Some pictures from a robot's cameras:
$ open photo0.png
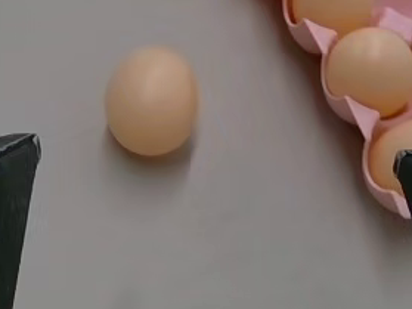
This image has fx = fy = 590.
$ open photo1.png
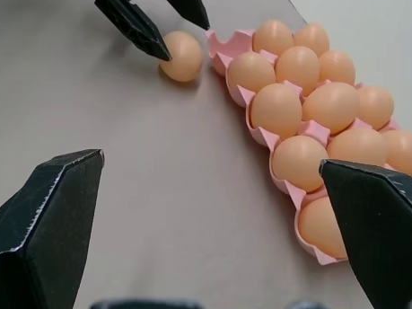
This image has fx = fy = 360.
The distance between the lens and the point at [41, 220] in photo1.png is 6.1 centimeters.
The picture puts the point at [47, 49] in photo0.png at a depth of 26.7 centimeters.
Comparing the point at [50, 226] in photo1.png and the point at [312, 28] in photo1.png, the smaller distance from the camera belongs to the point at [50, 226] in photo1.png.
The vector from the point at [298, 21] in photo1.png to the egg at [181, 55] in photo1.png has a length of 22.4 centimeters.
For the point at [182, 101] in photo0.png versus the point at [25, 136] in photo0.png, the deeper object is the point at [182, 101] in photo0.png.
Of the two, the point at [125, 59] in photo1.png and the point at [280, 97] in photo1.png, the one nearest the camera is the point at [280, 97] in photo1.png.
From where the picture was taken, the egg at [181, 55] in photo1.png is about 29.7 centimeters away.
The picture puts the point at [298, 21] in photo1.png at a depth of 45.1 centimeters.
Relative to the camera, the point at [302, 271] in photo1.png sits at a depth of 23.6 centimeters.
